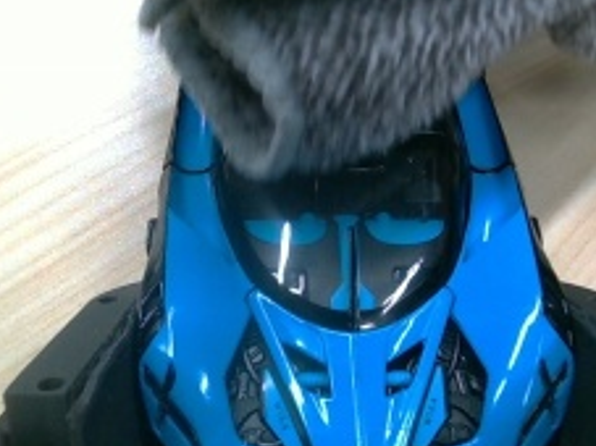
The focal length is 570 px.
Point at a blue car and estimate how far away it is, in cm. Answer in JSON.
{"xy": [355, 339], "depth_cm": 7.8}
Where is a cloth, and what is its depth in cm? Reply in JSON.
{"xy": [324, 56], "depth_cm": 8.7}
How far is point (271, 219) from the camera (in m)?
0.086
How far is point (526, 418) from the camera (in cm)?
7.4
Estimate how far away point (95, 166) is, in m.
0.134
